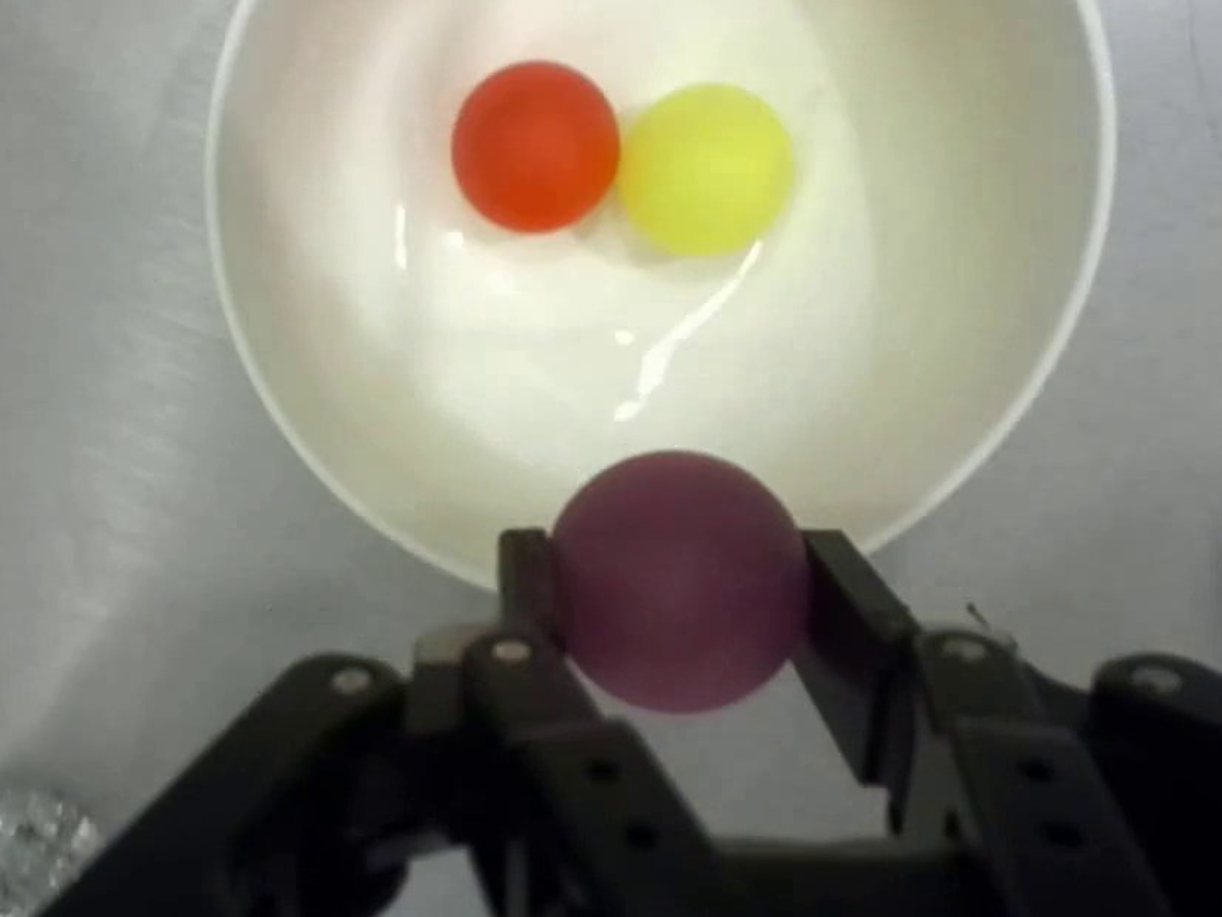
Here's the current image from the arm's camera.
- Would the yellow ball at (706, 170) need a longer hook than the purple ball at (678, 584) to pull it in to the camera?
A: no B: yes
- B
- A graduated filter darkens the photo progressively toward its top edge. Which of the red ball at (537, 147) or the purple ball at (678, 584) gets darkened more?
A: the red ball B: the purple ball
- A
- Using top-left origin pixel coordinates, which of the purple ball at (678, 584) or the yellow ball at (706, 170) has the minimum vertical coordinate?
A: the purple ball B: the yellow ball
- B
